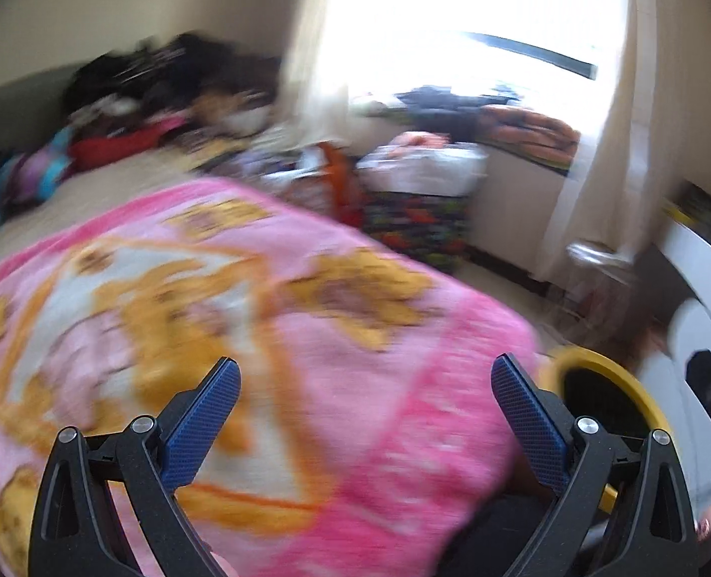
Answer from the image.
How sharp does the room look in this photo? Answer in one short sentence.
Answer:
The room looks blurry, as if the camera was moving.
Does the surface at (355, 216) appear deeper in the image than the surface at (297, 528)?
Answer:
yes
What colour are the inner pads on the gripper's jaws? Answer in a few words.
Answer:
Dark blue
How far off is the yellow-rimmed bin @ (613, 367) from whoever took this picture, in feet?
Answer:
Its depth is about 1.1 ft.
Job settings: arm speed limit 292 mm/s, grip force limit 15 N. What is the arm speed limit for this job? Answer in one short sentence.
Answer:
The arm speed limit is 292 mm/s.
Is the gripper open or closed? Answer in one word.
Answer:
Open
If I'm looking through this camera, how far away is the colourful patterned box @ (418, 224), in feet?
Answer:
The camera is 4.0 ft from the colourful patterned box @ (418, 224).
